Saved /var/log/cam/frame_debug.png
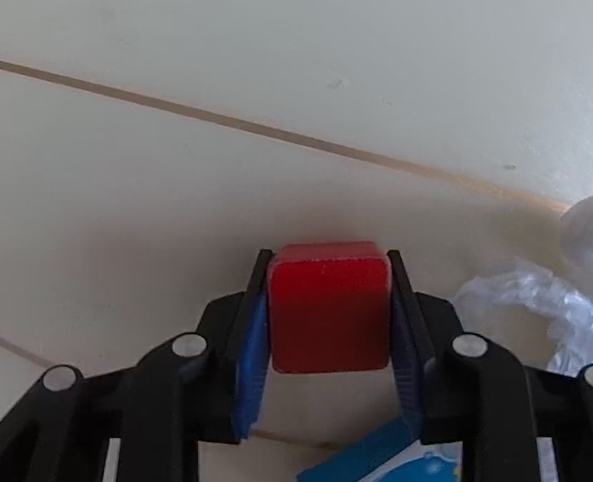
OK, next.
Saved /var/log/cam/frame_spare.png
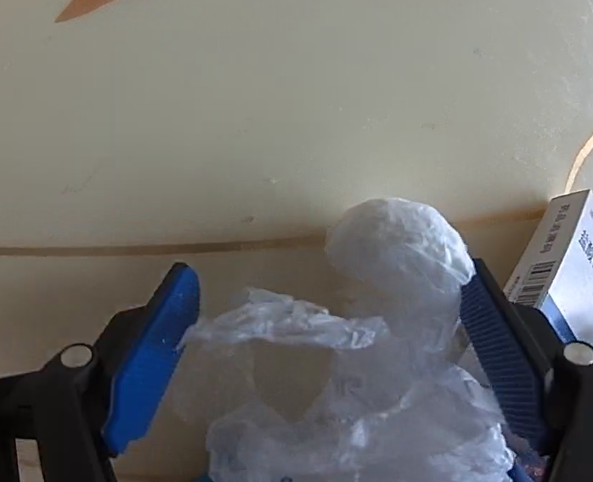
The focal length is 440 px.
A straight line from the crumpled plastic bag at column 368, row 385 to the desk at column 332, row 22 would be 4.6in long.
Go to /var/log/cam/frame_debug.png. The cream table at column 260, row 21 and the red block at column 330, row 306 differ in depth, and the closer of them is the red block.
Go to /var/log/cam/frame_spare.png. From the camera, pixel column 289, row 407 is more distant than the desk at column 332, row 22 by 1.0in.
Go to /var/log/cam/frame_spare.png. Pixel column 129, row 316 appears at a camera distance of 3.8in.
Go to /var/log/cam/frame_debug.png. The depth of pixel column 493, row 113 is 5.3in.
